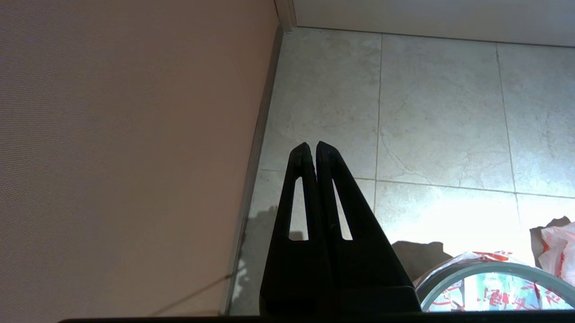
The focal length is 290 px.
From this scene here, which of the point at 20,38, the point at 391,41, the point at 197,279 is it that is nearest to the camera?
the point at 20,38

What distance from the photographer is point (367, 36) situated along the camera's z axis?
881mm

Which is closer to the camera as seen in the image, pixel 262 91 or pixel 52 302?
pixel 52 302

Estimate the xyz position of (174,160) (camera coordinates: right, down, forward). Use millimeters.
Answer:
(-162, -4, 417)

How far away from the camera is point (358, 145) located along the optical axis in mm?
769

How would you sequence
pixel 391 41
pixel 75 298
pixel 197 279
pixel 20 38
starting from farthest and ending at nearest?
pixel 391 41
pixel 197 279
pixel 75 298
pixel 20 38

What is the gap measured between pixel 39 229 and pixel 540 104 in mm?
973

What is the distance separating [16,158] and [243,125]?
18.64 inches

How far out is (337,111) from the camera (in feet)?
2.671

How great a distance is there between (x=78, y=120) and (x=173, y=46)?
0.179 meters

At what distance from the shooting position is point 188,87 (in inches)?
17.28

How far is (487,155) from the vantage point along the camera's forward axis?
0.695 m

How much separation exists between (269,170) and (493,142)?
0.557 meters

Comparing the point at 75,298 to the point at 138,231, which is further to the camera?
the point at 138,231

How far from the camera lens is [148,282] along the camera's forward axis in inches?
15.00

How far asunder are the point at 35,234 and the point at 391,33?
921 mm

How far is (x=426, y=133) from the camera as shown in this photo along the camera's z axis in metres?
0.746

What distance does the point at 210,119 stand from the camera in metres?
0.515

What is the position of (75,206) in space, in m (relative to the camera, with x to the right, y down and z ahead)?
(-0.195, 0.040, 0.267)

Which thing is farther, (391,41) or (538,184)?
(391,41)

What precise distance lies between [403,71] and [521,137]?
33.2cm

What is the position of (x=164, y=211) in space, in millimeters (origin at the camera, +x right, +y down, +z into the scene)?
(-171, 66, 405)

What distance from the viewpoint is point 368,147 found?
2.500 feet
